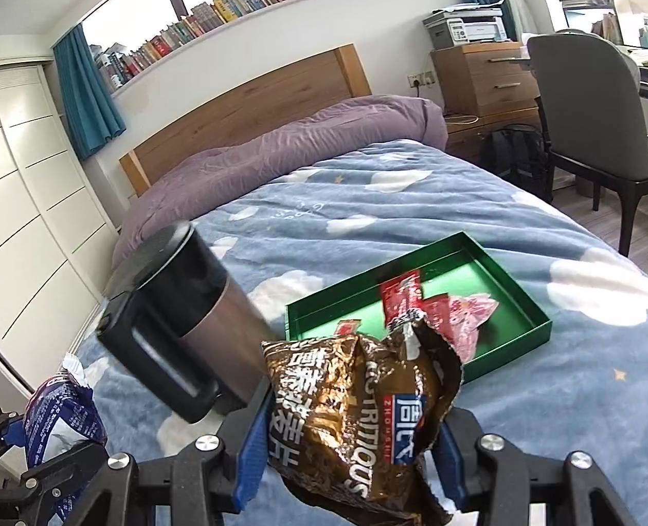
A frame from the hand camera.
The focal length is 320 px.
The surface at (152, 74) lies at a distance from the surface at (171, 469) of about 2163 millimetres.
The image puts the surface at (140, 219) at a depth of 1360 millimetres.
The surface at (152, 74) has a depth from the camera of 1494 millimetres.
